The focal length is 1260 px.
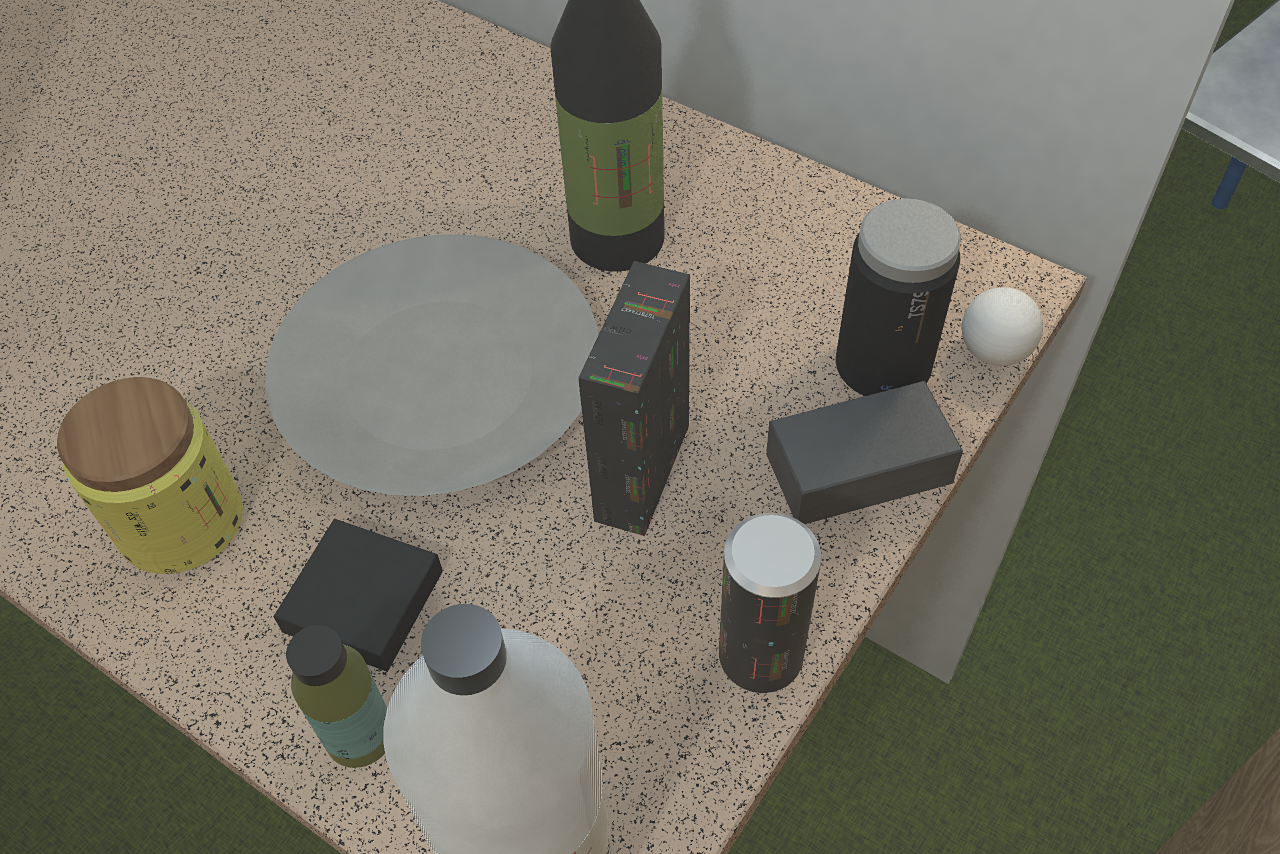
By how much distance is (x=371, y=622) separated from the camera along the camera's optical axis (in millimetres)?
790

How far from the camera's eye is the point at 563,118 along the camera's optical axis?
0.886 meters

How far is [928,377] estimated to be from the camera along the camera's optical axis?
905mm

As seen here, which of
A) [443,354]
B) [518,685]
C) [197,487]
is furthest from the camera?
[443,354]

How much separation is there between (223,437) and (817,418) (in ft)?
1.390

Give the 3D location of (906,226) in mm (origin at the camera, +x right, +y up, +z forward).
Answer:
(173, 130, 815)

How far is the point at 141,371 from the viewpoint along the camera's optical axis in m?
0.944

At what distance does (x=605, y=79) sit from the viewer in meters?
0.838

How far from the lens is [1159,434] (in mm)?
1986

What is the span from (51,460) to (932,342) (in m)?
0.627

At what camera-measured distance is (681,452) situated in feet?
2.912

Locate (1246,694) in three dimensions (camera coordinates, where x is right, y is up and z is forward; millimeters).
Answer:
(834, -368, 1731)

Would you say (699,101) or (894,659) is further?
(894,659)

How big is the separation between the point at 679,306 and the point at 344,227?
383mm

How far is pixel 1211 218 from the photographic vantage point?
7.398ft

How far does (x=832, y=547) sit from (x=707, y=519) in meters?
0.086

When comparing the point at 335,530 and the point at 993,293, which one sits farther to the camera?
the point at 993,293
